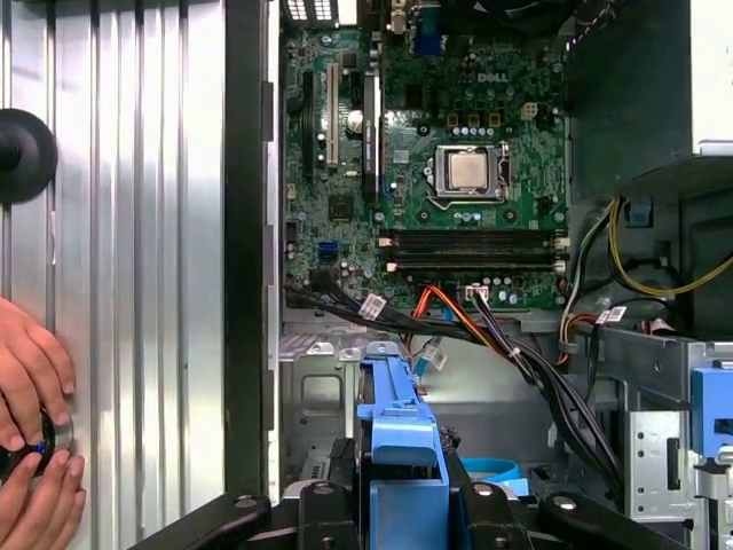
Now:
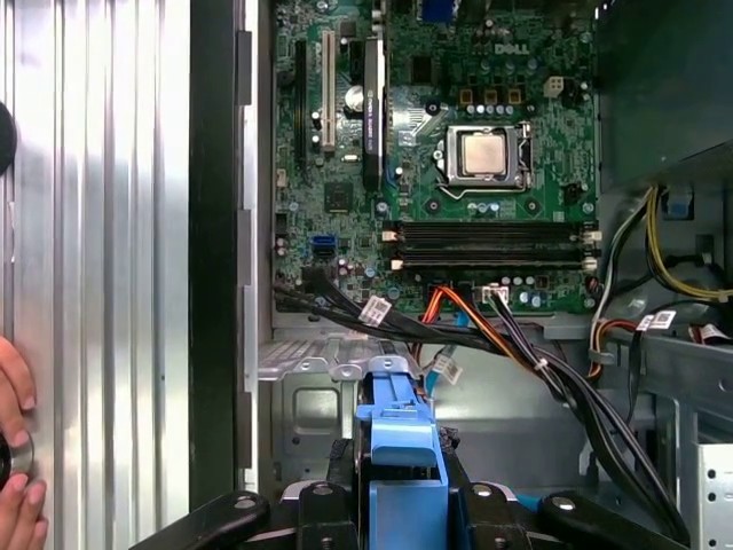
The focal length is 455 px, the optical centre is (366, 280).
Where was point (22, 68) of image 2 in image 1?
[62, 93]
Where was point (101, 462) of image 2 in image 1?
[132, 440]
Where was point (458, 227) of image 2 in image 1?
[445, 234]
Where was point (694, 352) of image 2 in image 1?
[641, 341]
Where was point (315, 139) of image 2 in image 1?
[320, 157]
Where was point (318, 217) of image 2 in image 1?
[323, 225]
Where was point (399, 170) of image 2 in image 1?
[393, 184]
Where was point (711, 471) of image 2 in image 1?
[640, 433]
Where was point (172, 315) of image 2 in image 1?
[194, 311]
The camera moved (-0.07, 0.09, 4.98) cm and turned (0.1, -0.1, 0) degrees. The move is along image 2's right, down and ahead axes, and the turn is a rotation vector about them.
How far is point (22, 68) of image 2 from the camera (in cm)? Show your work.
Match in image 1: (62, 93)
Lens distortion: small
Corrected for the turn = (62, 93) rotated by (-0.1, 0.1, 0) degrees = (63, 94)
Disparity in x = 63 - 22 = 41 px
Pixels from centre = 63 - 366 = -303 px
Depth = (focal length * move right - pixels from centre * move ahead) / disparity = (455 * (-0.07) - (-303) * 4.98) / 41 = (-31.85 - (-1508.94)) / 41 = 1477.09 / 41 = 36.0 cm
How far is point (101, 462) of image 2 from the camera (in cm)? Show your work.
Match in image 1: (132, 440)
Lens distortion: small
Corrected for the turn = (132, 440) rotated by (-0.1, 0.1, 0) degrees = (133, 441)
Disparity in x = 133 - 101 = 32 px
Pixels from centre = 133 - 366 = -233 px
Depth = (focal length * move right - pixels from centre * move ahead) / disparity = (455 * (-0.07) - (-233) * 4.98) / 32 = (-31.85 - (-1160.34)) / 32 = 1128.49 / 32 = 35.3 cm
